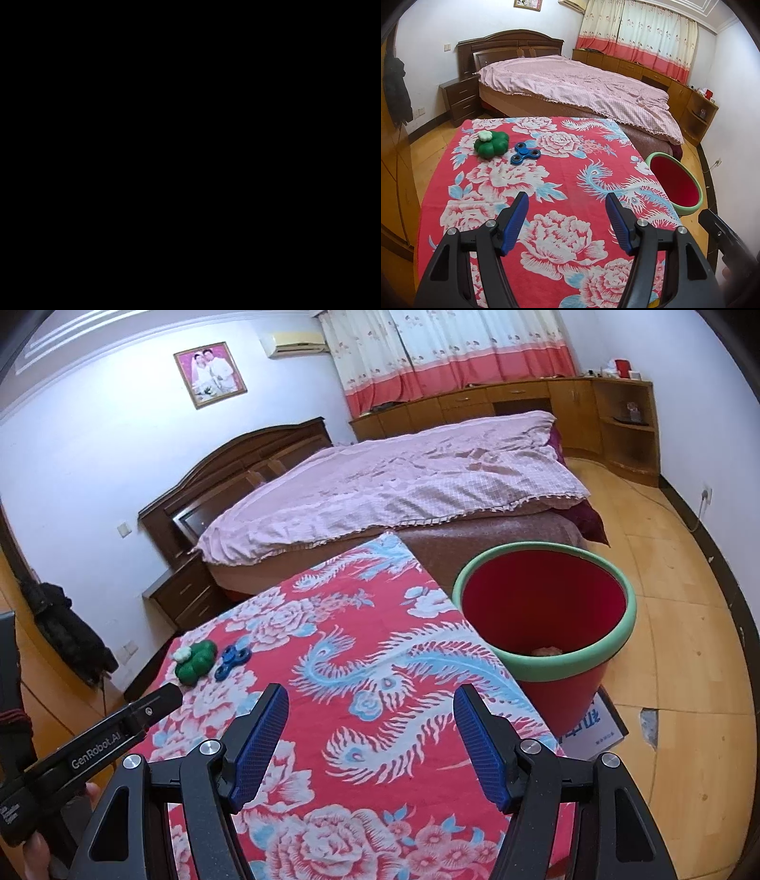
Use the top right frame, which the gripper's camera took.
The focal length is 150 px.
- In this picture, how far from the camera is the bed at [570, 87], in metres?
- The z-distance from the camera to the bed at [570, 87] is 0.938m.
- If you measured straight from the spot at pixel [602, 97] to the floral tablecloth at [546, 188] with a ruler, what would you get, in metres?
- A straight line from the spot at pixel [602, 97] to the floral tablecloth at [546, 188] would be 0.745m long.
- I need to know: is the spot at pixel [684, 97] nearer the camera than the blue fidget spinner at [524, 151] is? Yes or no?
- No.
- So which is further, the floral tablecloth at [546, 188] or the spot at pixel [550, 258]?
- In terms of distance to the camera, between the floral tablecloth at [546, 188] and the spot at pixel [550, 258] the larger belongs to the floral tablecloth at [546, 188].
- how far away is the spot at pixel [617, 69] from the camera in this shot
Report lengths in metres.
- Measured from the camera, the spot at pixel [617, 69] is 2.519m away.
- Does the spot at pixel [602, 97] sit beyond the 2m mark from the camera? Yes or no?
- No.
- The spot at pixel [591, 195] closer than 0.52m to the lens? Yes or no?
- Yes.
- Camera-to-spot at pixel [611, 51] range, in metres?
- The z-distance from the camera to the spot at pixel [611, 51] is 2.487m.
